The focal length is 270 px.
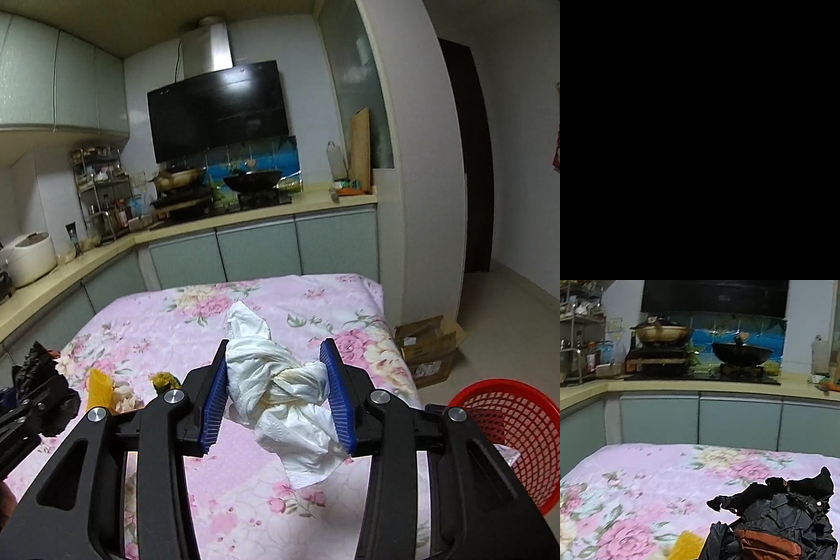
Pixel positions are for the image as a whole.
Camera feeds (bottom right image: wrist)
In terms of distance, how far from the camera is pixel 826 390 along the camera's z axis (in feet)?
3.674

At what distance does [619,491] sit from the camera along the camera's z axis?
0.410m

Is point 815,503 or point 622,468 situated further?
point 622,468

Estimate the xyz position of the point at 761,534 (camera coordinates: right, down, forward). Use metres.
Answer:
(0.020, 0.039, 0.084)

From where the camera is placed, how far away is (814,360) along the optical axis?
1547 millimetres

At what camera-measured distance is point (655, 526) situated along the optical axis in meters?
0.329

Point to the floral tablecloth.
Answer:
(588, 517)

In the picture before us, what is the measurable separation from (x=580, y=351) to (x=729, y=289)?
2.851ft

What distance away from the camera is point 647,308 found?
4.921 feet

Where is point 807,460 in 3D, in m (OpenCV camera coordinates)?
(0.228, 0.083, 0.534)

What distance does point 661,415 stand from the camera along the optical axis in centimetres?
118.7

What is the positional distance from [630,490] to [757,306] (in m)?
1.372

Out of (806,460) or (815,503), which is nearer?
(815,503)

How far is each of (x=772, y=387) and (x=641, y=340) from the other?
71.2cm

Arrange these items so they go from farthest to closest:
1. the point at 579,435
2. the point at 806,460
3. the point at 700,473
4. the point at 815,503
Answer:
the point at 579,435 > the point at 806,460 > the point at 700,473 > the point at 815,503

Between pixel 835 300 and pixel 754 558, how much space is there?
1.837 m

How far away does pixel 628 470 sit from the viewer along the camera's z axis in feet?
1.555

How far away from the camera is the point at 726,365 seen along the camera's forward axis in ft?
4.628
